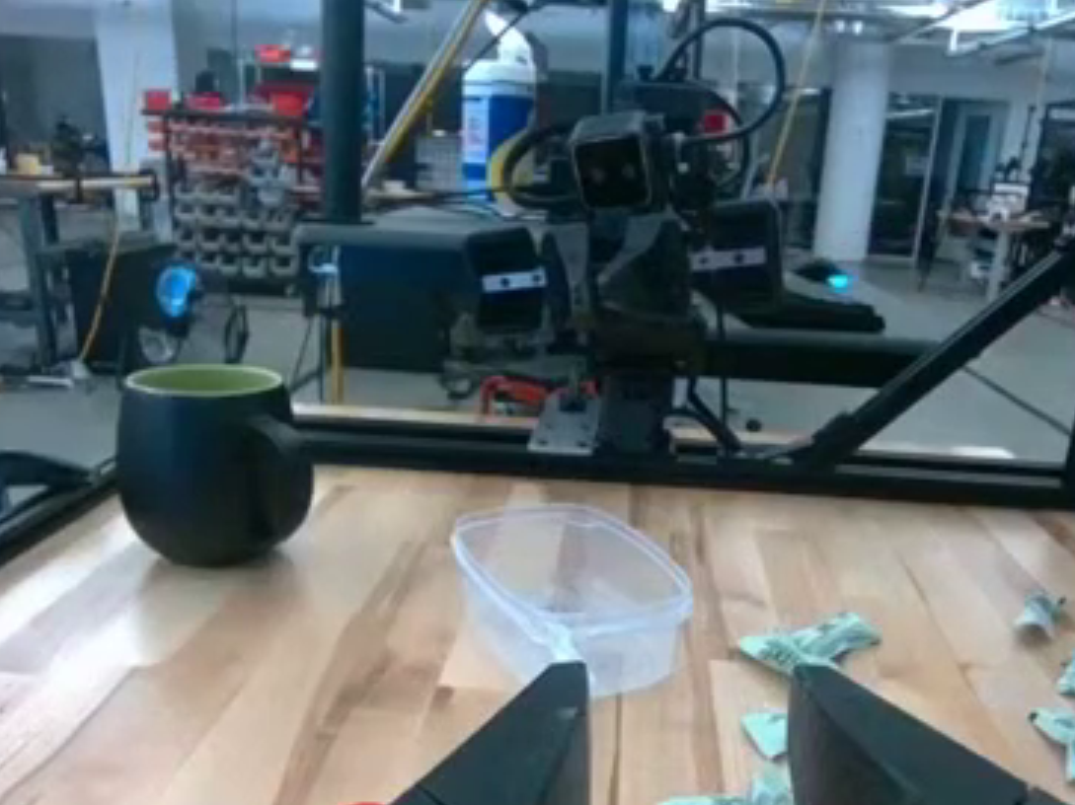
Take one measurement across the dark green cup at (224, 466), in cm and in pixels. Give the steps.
Real size ≈ 10.3 cm
Opposite edges: (116, 466), (312, 466)
Size in pixels = 312 − 116 = 196 px
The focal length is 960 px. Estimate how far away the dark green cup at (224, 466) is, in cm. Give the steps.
Depth = focal length × real size / size in pixels = 960 × 10.3 / 196 = 50.4 cm
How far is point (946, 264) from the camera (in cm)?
329.9
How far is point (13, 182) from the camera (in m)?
3.366
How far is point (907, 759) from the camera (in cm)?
8.0
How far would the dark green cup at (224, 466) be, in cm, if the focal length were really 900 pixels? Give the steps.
Depth = focal length × real size / size in pixels = 900 × 10.3 / 196 = 47.3 cm
